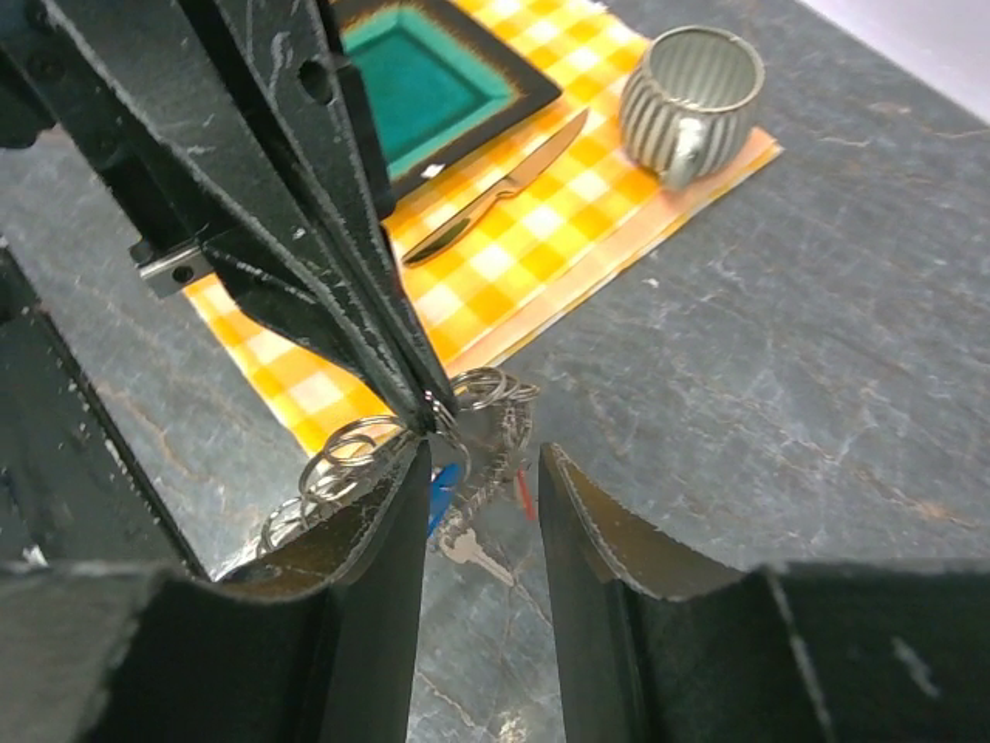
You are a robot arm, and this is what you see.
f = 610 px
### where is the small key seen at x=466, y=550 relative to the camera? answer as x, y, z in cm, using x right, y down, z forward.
(-1.5, 10.5, 36.0)

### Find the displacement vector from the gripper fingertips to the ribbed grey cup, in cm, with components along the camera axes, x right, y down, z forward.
(15.7, -24.0, 31.6)

